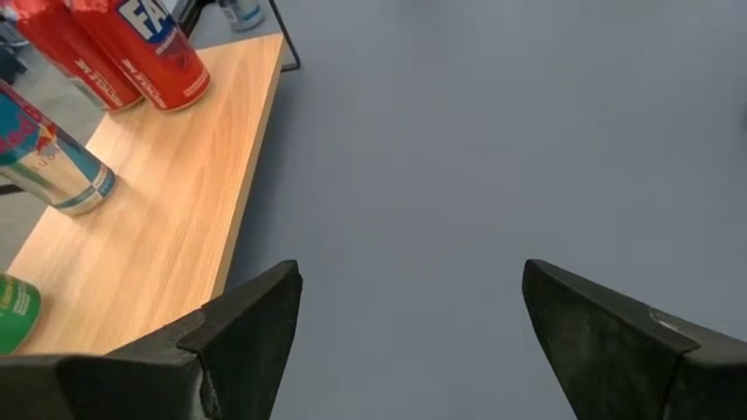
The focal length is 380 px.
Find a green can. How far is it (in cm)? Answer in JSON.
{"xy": [19, 293], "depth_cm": 25.3}
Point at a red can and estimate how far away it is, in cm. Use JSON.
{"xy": [131, 25], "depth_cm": 32.0}
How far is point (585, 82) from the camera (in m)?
0.357
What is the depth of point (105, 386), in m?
0.041
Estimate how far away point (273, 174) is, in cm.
37.3
